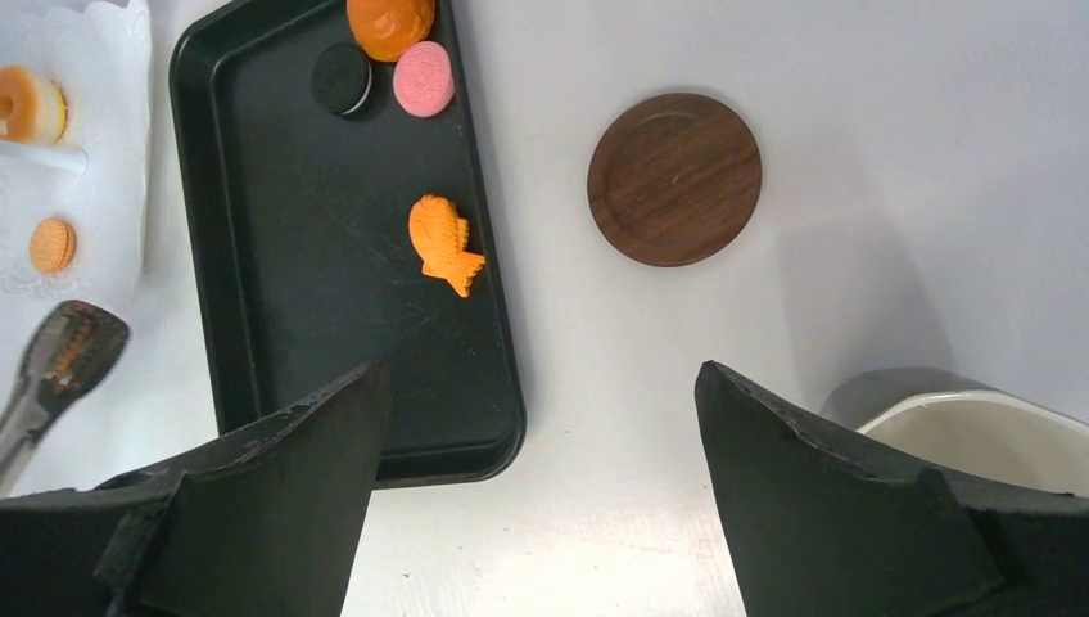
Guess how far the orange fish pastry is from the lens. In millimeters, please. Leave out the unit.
328
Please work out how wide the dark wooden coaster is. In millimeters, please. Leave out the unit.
89
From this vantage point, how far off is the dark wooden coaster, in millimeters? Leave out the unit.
285
